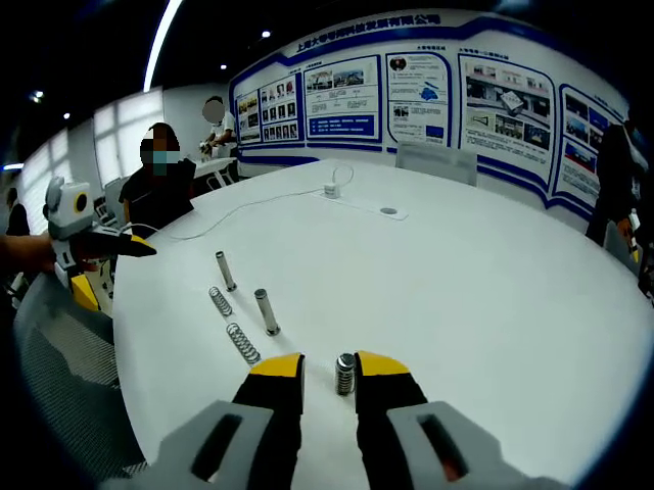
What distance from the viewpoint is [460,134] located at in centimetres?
146.8

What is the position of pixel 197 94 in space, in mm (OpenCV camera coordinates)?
(-2743, -3291, 2898)

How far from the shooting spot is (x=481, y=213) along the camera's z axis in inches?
19.66

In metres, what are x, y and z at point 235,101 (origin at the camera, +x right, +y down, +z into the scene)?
(-1.990, -3.190, 3.378)

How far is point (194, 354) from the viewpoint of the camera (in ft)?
0.605

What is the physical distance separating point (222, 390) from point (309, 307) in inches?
5.47

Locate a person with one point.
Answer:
(165,175)

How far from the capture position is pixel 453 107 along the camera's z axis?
1.376m

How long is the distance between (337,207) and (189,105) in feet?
15.501

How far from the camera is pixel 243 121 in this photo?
3487 mm

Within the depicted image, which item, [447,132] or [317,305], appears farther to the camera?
[447,132]

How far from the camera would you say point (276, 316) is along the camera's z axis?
238 mm

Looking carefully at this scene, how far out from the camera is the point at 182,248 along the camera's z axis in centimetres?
38.4

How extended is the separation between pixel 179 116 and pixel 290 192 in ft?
14.557

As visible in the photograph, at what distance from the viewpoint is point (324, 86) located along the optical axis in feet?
6.897

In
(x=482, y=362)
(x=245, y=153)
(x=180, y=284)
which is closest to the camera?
(x=482, y=362)

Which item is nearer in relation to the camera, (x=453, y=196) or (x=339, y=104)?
(x=453, y=196)

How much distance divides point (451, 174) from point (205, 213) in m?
1.040
